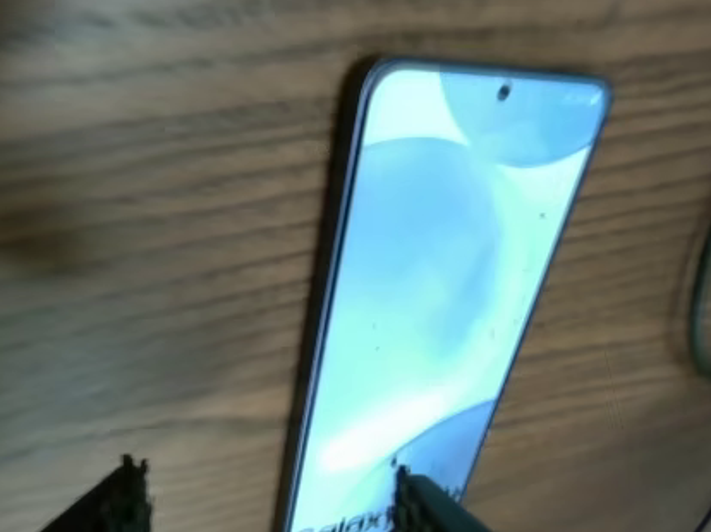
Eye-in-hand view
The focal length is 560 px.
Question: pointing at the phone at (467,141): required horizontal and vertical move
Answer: 45 mm to the right / 48 mm up

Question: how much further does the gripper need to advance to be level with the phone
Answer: 62 mm

